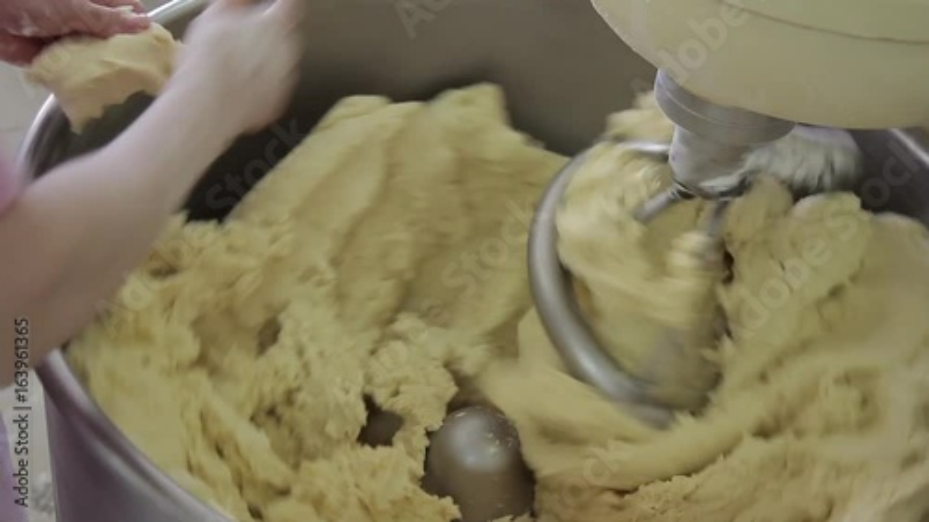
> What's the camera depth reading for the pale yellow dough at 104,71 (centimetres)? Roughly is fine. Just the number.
170
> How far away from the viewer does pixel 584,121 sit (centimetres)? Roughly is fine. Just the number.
218
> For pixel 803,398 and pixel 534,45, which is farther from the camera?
pixel 534,45
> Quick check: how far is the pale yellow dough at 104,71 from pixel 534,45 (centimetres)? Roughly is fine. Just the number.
60
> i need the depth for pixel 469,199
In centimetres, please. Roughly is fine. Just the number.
211
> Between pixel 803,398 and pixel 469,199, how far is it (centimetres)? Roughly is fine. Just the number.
49
